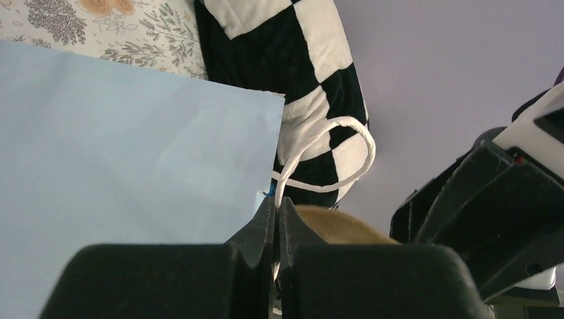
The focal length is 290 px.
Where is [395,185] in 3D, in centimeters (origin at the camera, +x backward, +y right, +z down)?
(-86.6, 34.0, 6.8)

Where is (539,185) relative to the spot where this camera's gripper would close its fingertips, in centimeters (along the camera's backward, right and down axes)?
(-2.9, 16.3, -0.5)

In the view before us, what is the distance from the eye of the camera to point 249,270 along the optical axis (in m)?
0.04

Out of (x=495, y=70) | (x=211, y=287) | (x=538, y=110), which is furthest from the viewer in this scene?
(x=495, y=70)

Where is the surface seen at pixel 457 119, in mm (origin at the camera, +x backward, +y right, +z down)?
(-734, 450, -110)

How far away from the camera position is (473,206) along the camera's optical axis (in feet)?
0.62

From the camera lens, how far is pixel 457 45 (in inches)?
26.91

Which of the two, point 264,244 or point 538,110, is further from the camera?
point 538,110

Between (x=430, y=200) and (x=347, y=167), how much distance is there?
41.0cm

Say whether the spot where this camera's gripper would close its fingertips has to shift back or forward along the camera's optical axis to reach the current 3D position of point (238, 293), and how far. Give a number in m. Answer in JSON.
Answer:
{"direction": "back", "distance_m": 0.111}

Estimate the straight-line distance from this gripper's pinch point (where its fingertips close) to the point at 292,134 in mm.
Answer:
439

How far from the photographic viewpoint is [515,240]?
18.7 centimetres

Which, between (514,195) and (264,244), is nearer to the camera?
(264,244)

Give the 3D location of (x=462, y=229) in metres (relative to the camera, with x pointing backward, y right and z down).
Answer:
(-0.194, 0.123, 0.046)

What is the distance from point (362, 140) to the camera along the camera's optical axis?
662 millimetres

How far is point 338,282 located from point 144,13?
0.52 m

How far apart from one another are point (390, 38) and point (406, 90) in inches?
5.62

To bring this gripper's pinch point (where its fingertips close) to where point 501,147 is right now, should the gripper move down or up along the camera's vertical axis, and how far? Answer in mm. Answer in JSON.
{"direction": "up", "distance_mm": 29}

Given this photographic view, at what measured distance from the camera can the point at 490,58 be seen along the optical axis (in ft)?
2.17

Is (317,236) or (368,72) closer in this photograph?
(317,236)

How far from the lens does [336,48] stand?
1.829 feet

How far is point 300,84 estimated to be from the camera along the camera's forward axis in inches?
20.84

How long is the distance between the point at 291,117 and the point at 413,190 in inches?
19.42

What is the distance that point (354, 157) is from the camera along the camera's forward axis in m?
0.65

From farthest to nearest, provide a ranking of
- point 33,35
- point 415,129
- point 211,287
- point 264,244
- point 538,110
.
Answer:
point 415,129 > point 33,35 > point 538,110 > point 264,244 > point 211,287

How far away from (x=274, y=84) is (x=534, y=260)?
44.6cm

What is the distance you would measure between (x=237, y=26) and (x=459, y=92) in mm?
569
